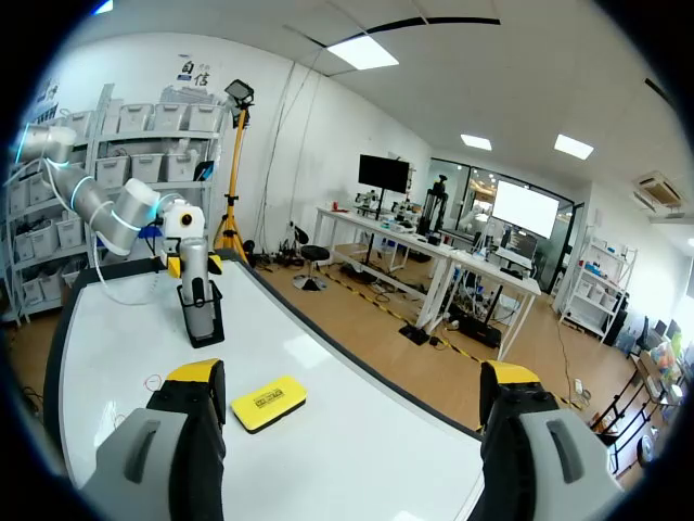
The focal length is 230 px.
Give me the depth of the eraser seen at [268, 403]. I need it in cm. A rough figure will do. 26
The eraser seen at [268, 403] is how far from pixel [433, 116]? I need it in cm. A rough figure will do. 439
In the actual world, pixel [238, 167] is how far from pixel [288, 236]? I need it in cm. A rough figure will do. 119
